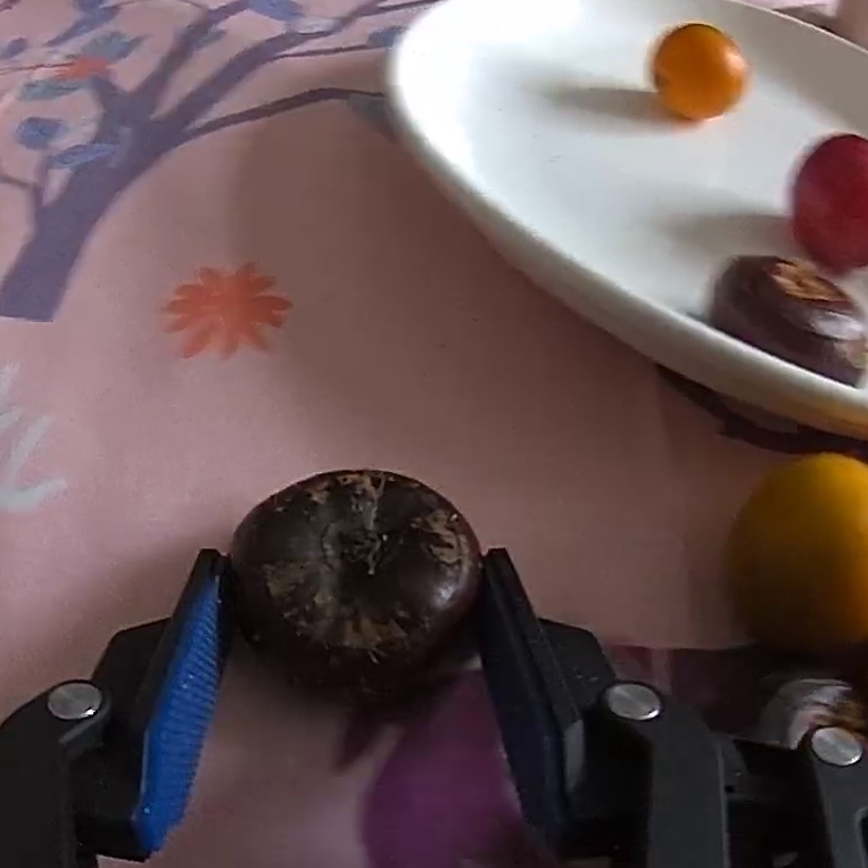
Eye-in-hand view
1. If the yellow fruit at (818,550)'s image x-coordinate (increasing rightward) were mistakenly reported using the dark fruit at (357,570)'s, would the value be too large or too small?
too small
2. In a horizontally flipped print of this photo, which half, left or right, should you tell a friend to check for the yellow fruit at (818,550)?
left
